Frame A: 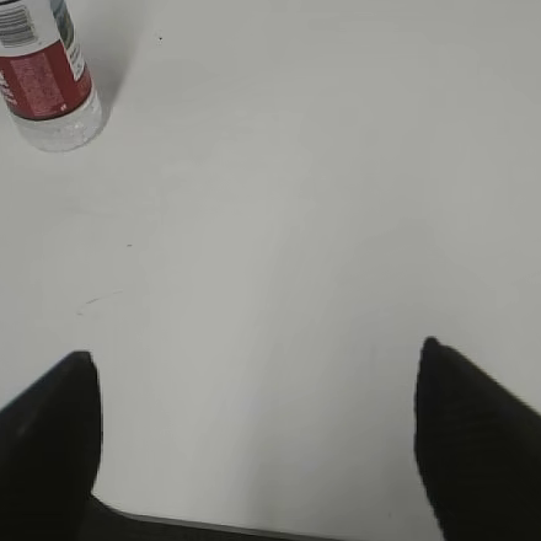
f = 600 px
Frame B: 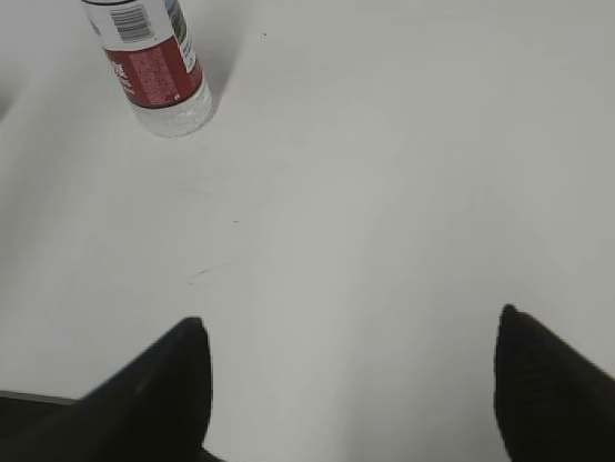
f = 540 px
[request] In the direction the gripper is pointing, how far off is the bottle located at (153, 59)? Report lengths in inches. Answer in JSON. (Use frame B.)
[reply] {"value_in": 12.2}
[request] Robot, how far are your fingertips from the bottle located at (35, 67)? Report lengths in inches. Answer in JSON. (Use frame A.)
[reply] {"value_in": 13.3}
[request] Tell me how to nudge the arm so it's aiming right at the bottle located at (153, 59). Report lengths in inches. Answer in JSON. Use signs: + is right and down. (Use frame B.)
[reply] {"right_in": -5.3, "down_in": -1.1}
